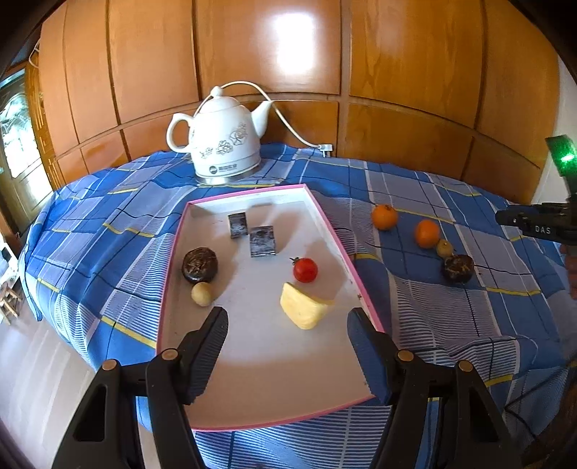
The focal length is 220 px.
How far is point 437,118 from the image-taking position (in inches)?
15.49

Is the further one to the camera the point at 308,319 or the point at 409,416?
the point at 308,319

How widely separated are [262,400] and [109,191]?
669 millimetres

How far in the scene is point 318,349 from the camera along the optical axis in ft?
0.595

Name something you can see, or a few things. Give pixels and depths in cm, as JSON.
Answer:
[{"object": "white electric kettle", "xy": [223, 144], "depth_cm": 36.8}, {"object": "red tomato", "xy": [304, 268], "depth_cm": 22.2}, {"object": "small tan ball", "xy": [202, 294], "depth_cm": 20.4}, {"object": "pink-rimmed white tray", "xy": [360, 288], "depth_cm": 19.7}, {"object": "yellow wedge", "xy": [304, 310], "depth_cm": 17.7}, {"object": "dark round fruit", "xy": [199, 264], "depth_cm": 22.7}]

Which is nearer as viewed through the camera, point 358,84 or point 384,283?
point 384,283

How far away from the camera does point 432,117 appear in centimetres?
39.7

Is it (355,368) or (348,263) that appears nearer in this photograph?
(355,368)

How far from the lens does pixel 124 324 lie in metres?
0.193

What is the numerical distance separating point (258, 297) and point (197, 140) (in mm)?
333

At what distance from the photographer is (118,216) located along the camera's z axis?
338 mm

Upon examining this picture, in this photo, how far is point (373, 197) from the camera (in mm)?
375

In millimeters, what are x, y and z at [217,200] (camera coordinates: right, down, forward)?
(-106, -79, 325)

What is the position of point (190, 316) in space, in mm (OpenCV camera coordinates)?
(-98, 67, 206)

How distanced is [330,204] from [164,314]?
287mm

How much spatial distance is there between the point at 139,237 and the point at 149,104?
527 mm

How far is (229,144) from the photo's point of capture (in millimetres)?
371

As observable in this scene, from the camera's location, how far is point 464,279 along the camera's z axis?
21.3 cm
